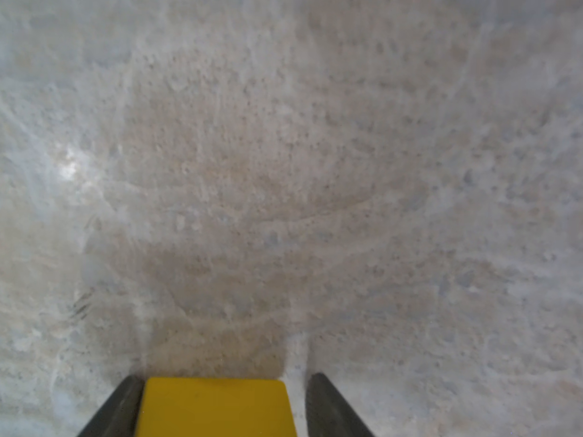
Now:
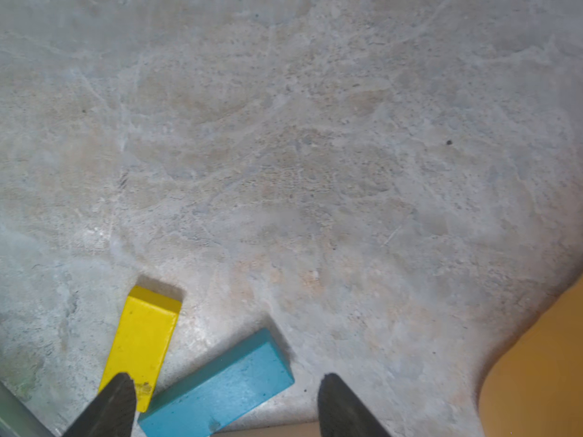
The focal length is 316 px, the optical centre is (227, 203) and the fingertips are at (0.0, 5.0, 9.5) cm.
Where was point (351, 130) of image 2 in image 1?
[551, 273]
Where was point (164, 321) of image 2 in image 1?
out of view
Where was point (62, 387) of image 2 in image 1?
out of view
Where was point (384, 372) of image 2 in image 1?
out of view
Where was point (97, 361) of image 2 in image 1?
out of view
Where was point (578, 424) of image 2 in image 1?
out of view
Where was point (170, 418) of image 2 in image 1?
out of view
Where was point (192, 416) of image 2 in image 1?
out of view
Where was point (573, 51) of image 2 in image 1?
out of view
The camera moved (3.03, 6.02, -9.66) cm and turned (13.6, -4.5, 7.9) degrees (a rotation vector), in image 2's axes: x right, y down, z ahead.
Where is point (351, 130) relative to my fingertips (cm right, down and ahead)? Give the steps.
Match in image 1: (551, 273)
Lens distortion: small
With the camera's turn undone = (551, 273) rotated by (-13.6, 4.5, -7.9) degrees = (647, 312)
Shift in x = 647 − 351 = 296 px
Pixels from centre = 647 − 227 = 420 px
Depth = (focal length × move right − pixels from centre × move ahead) / shift = (316 × 3.03 − 420 × (-9.66)) / 296 = (957.48 − (-4057.2)) / 296 = 5014.68 / 296 = 16.9 cm
Right of the camera ≈ 6.7 cm
Down from the camera ≈ -3.7 cm
Offset = (right, down, depth) − fingertips = (6.7, -3.7, 16.9) − (0.0, 5.0, 9.5) = (6.7, -8.7, 7.4) cm
Between the fingers? no
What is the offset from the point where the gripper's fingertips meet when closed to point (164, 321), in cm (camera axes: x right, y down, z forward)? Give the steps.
Match in image 1: out of view, so can't triangulate
Depth ≈ 16.7 cm
Right of the camera ≈ -3.3 cm
Down from the camera ≈ 5.8 cm
Offset = (right, down, depth) − fingertips = (-3.3, 5.8, 16.7) − (0.0, 5.0, 9.5) = (-3.3, 0.8, 7.2) cm
Between the fingers? no
